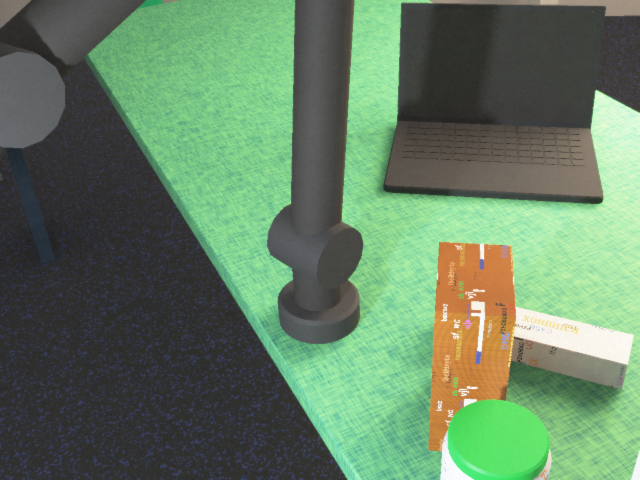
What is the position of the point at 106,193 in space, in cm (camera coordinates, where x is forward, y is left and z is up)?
(246.8, 66.3, 14.4)

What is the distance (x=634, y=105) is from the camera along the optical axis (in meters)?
2.772

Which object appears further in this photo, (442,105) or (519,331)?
(442,105)

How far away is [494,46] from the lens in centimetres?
122.0

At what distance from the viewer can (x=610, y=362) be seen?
80.0 centimetres

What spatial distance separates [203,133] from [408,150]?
34.5 cm

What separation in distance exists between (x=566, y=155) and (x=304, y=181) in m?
0.538

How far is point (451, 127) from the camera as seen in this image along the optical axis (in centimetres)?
126.0

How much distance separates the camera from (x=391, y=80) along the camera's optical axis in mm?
1443

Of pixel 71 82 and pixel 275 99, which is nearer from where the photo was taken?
pixel 275 99

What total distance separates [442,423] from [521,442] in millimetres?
123

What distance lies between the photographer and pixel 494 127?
4.111 feet

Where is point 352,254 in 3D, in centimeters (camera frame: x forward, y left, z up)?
(85.2, -3.5, -1.6)

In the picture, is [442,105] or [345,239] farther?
[442,105]

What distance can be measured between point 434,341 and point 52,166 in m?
2.201

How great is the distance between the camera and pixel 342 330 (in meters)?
0.883

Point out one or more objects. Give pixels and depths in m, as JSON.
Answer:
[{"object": "box", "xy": [470, 330], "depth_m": 0.666}]

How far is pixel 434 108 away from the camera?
127.0 cm
